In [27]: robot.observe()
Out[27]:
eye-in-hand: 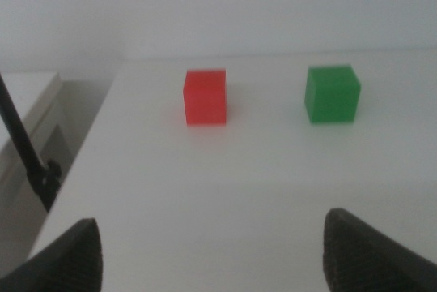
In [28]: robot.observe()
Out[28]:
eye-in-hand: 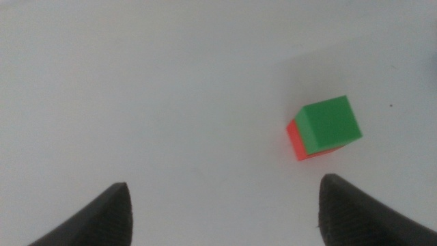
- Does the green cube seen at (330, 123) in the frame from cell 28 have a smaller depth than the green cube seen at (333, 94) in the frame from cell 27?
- Yes.
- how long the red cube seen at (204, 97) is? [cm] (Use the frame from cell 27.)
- 7.2 cm.
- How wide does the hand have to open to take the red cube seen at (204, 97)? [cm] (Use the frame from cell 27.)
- 5.0 cm.
